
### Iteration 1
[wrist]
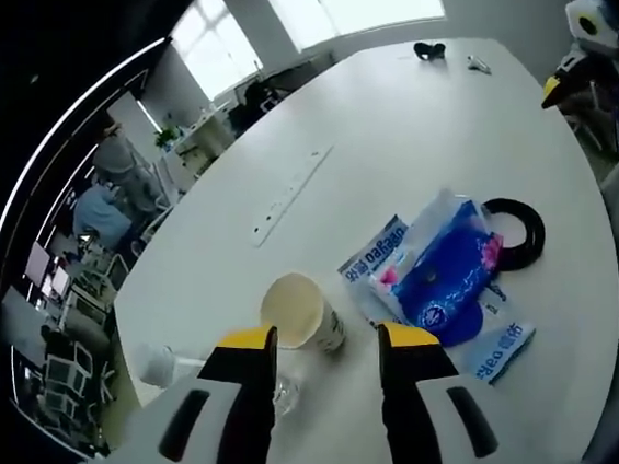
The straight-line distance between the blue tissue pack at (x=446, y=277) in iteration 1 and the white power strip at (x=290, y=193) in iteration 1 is 34 centimetres.

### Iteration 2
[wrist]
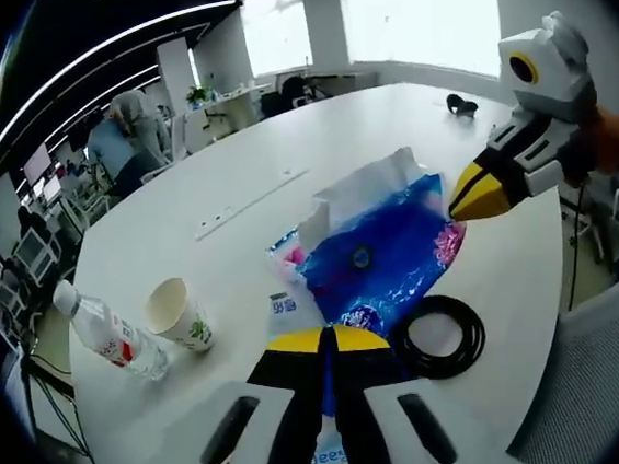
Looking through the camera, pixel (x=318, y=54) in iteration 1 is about 198 centimetres away.
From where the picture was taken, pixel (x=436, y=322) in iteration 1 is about 18 centimetres away.

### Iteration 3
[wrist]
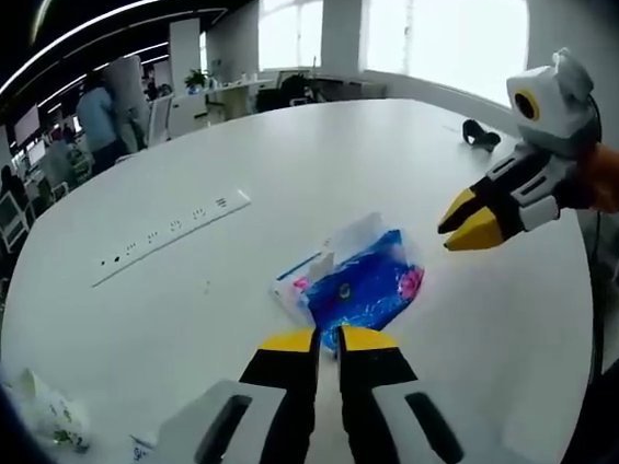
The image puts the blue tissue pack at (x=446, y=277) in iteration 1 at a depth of 20 centimetres.

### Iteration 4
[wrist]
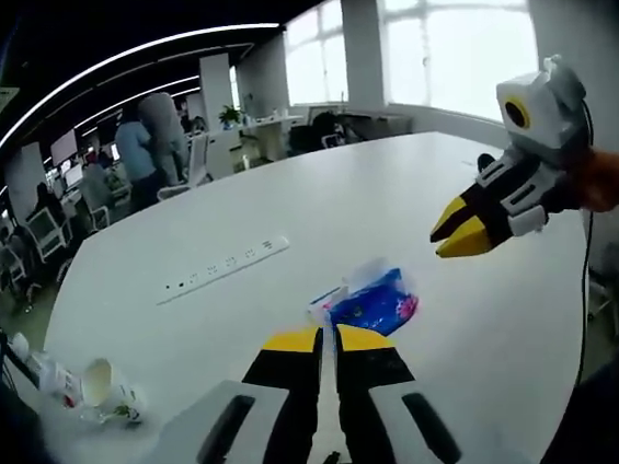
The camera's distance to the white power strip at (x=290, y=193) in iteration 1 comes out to 46 centimetres.
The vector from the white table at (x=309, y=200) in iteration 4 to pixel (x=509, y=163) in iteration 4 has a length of 52 centimetres.
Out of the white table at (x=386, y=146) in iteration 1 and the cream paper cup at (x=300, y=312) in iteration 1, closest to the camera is the cream paper cup.
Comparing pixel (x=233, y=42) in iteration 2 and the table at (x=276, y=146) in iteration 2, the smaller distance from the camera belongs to the table at (x=276, y=146) in iteration 2.
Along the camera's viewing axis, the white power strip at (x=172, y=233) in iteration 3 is 30 centimetres out.
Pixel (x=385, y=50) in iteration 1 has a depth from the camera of 112 centimetres.
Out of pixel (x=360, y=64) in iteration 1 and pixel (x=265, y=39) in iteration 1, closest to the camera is pixel (x=360, y=64) in iteration 1.
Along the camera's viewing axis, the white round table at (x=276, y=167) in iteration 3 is 44 centimetres out.
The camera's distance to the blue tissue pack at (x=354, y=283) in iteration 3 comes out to 21 centimetres.
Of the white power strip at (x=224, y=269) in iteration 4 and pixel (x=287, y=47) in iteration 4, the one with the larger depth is pixel (x=287, y=47) in iteration 4.
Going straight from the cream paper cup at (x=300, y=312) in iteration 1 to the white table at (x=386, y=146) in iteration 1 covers 36 centimetres.
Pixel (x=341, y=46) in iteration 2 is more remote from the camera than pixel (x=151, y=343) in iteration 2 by 187 centimetres.
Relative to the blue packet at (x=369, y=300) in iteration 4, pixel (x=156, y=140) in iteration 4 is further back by 158 centimetres.
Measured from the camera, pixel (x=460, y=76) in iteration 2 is 139 centimetres away.
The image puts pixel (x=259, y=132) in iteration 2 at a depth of 86 centimetres.
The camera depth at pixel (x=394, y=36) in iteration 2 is 163 centimetres.
